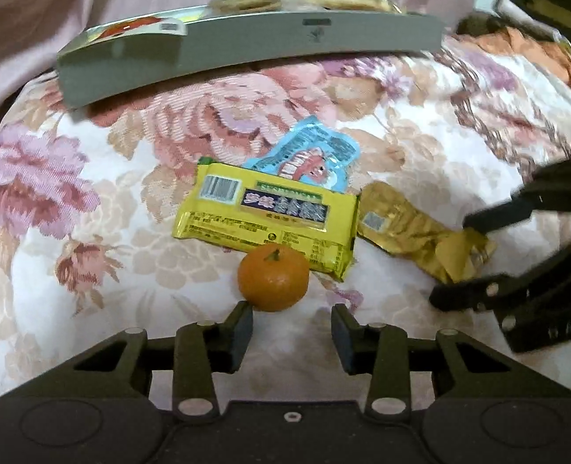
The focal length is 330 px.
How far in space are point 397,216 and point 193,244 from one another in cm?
13.3

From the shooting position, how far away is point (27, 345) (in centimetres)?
13.7

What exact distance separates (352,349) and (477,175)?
0.789 feet

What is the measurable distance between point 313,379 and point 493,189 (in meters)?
0.231

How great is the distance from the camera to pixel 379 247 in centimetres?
20.2

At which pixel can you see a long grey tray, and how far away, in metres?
(245, 48), 0.201 metres

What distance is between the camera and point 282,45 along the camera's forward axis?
0.210m

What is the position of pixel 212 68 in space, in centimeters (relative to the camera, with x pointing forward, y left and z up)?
(20.2, 5.1, 11.2)

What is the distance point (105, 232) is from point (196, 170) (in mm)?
76

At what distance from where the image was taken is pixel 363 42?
0.780 ft

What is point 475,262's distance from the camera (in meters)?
0.186

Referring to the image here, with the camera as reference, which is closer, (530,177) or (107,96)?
(107,96)

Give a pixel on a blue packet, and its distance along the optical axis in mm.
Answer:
[311,156], 231 mm

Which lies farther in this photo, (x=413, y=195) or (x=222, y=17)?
(x=413, y=195)

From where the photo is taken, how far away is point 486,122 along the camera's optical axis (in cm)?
32.8

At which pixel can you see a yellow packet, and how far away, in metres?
(267, 216), 0.193 metres

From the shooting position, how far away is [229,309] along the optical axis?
0.169 m

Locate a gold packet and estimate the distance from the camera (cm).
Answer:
[417, 231], 20.3 cm

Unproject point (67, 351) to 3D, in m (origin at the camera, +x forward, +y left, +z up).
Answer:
(0.139, 0.117, -0.064)

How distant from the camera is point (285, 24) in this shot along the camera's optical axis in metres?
0.199

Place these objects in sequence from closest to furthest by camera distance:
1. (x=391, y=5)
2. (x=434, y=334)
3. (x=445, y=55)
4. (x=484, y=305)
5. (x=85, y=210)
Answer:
(x=484, y=305)
(x=434, y=334)
(x=85, y=210)
(x=391, y=5)
(x=445, y=55)
